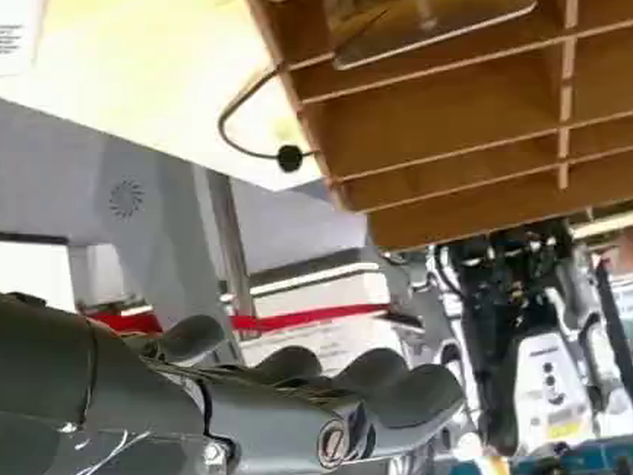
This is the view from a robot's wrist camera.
<question>Estimate the real-world distance between pixel (475, 116) and pixel (546, 262).
[A] 124 in
[B] 192 in
[C] 80 in
[D] 297 in</question>
<answer>[C] 80 in</answer>
<question>Estimate the real-world distance between pixel (176, 281) and pixel (605, 60).
[A] 53 in
[B] 31 in</question>
<answer>[A] 53 in</answer>
<question>Estimate the real-world distance between pixel (401, 154) and pixel (167, 317).
[A] 54 in
[B] 85 in</question>
<answer>[A] 54 in</answer>
<question>From where this photo was taken, how far away is pixel (605, 60)?
[A] 3 in
[B] 21 in
[C] 5 in
[D] 11 in</question>
<answer>[D] 11 in</answer>
<question>Who's closer to the camera, pixel (167, 317) or pixel (546, 262)?
[A] pixel (546, 262)
[B] pixel (167, 317)</question>
<answer>[B] pixel (167, 317)</answer>
<question>How far does pixel (401, 154) lie from the point of view of this shot?
[A] 8 in
[B] 16 in
[C] 11 in</question>
<answer>[C] 11 in</answer>
